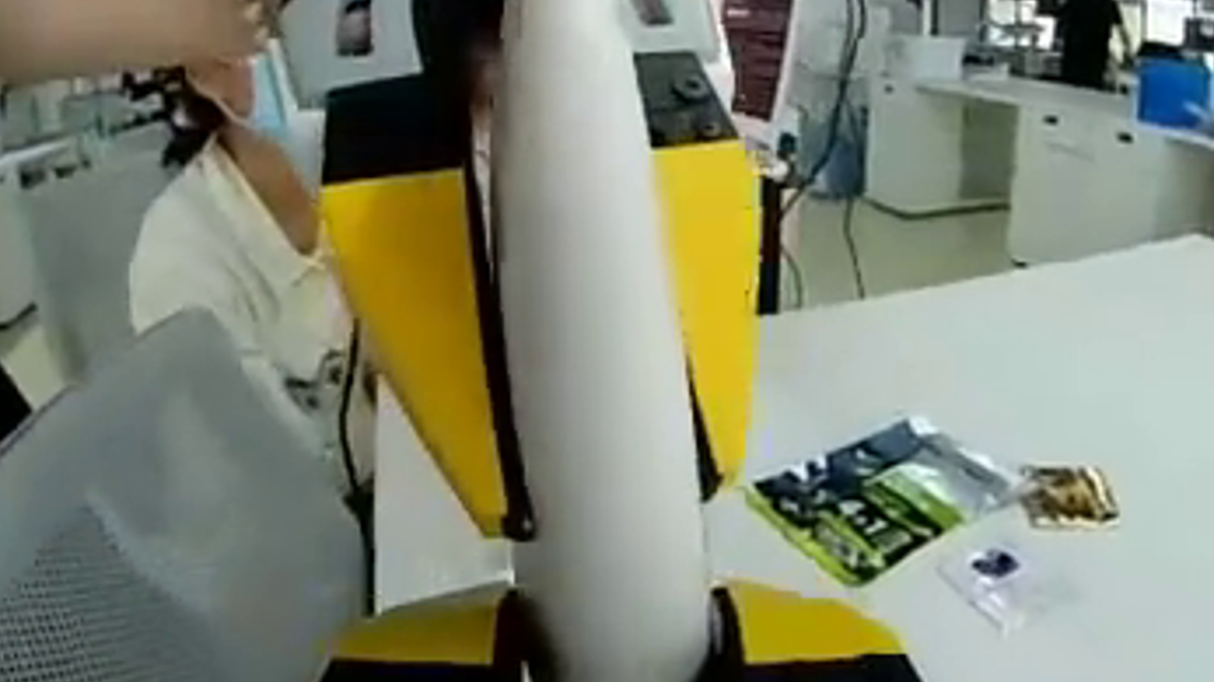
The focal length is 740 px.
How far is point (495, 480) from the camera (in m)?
0.08
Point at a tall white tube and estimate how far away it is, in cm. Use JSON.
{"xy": [613, 575], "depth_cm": 8.6}
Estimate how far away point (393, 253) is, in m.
0.09
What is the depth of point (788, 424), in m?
0.52
